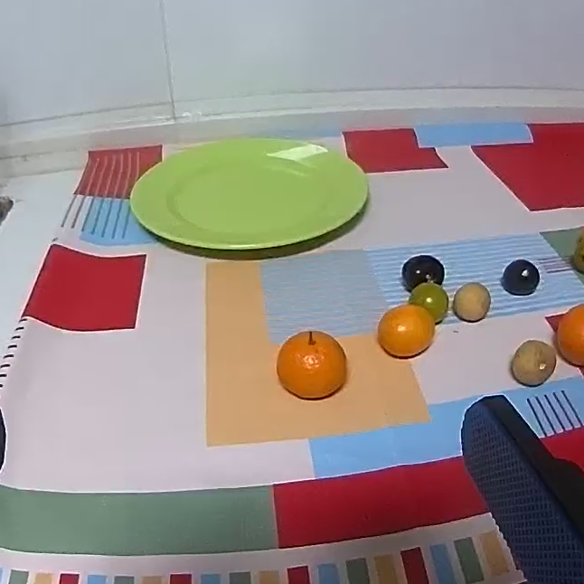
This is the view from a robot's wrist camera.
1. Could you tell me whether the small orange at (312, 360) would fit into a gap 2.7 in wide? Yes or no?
yes
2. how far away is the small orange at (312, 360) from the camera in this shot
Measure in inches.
Roughly 11.7 in.
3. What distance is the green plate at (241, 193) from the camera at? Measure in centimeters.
It's about 52.4 cm away.
